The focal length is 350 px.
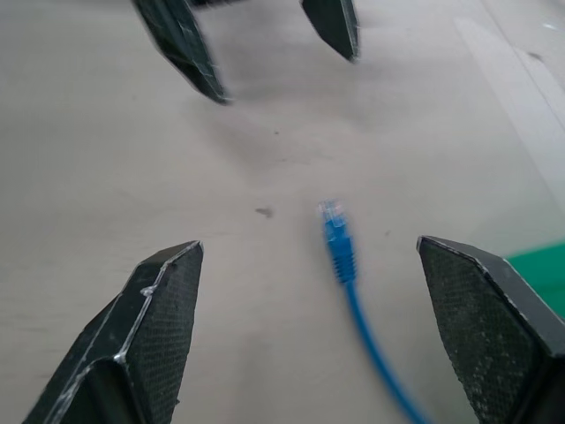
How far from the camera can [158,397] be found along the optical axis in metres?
0.067

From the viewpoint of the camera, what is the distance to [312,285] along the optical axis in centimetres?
16.1

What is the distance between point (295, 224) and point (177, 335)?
0.103 metres

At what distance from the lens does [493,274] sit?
68 mm

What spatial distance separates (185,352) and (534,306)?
74 millimetres

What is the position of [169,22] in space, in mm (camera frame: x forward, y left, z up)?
(139, 43, 76)

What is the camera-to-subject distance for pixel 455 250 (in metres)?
0.081

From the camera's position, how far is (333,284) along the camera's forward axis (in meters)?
0.162

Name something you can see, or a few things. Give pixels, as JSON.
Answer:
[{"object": "cable", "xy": [340, 251]}]

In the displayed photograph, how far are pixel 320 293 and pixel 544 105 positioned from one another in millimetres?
223

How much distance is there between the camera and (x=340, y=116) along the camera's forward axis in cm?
21.0

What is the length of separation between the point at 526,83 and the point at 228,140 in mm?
228

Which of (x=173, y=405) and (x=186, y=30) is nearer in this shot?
(x=173, y=405)

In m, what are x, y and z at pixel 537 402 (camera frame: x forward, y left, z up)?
(0.058, -0.044, -0.032)

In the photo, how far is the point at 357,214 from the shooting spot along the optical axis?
181 millimetres

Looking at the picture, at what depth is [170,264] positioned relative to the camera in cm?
7.6

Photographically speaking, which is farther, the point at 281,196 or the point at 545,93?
the point at 545,93

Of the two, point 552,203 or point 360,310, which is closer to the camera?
point 360,310
